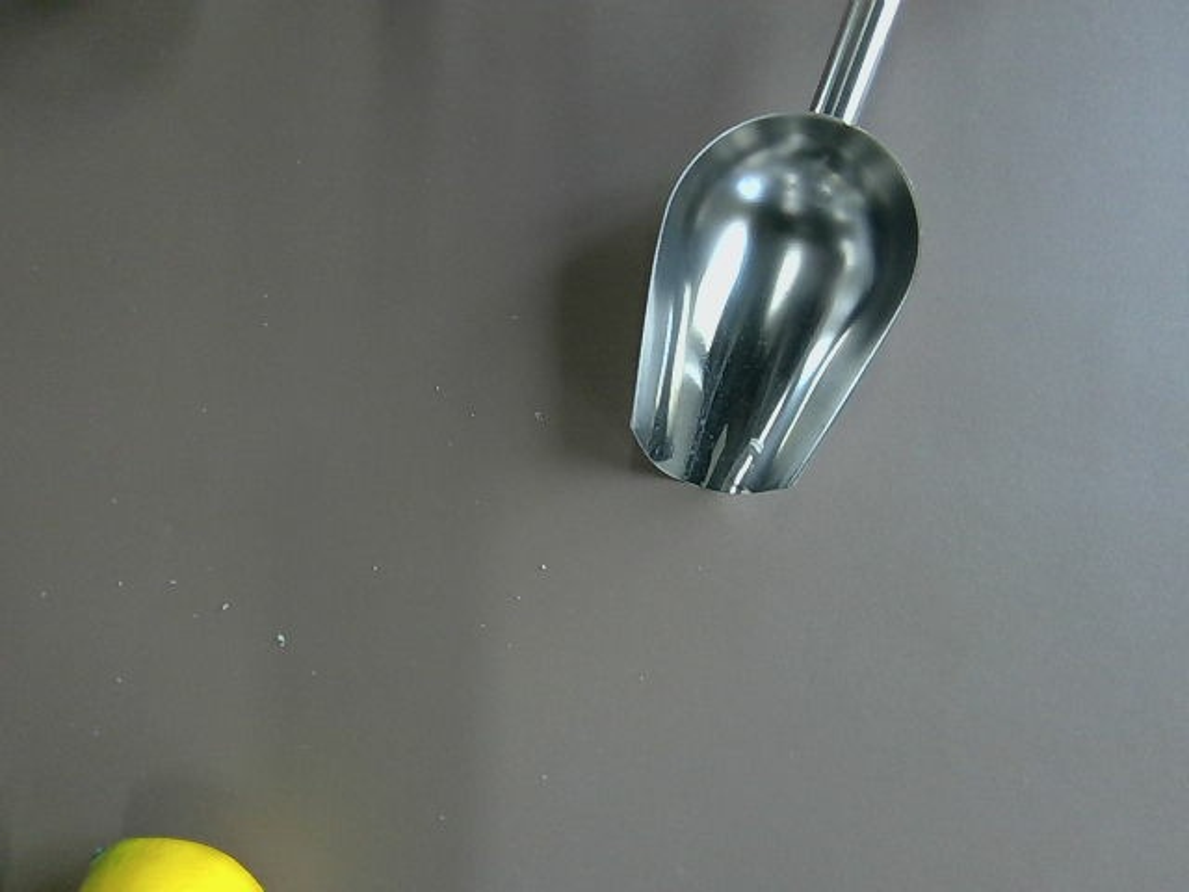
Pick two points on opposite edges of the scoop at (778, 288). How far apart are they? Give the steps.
True span ≈ 17.6 cm
Edges: (733, 492), (830, 53)
Span in the image = √((830 − 733)² + (492 − 53)²) = 450 px
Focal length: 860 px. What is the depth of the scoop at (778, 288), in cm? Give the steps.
Distance = focal length × true span ÷ span in the image = 860 × 17.6 ÷ 450 = 33.6 cm
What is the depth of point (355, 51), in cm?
36.9
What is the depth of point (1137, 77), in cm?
37.2
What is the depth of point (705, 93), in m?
0.370
